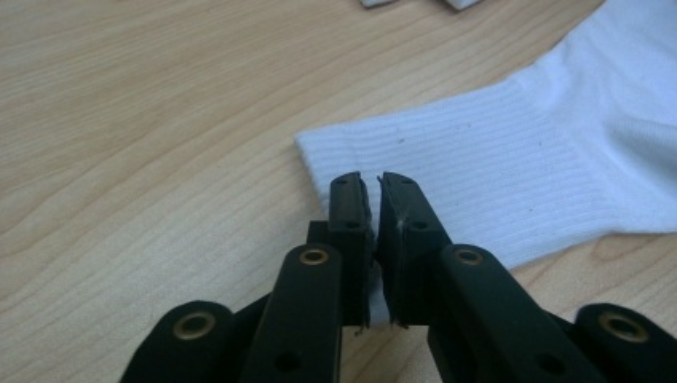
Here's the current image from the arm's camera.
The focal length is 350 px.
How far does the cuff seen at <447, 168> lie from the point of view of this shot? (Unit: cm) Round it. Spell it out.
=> thirteen centimetres
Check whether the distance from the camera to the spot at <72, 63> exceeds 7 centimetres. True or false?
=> true
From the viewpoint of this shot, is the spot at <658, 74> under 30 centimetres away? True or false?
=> true
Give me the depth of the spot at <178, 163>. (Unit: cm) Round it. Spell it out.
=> thirteen centimetres
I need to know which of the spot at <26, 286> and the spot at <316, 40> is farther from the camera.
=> the spot at <316, 40>
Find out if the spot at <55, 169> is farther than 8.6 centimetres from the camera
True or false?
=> true
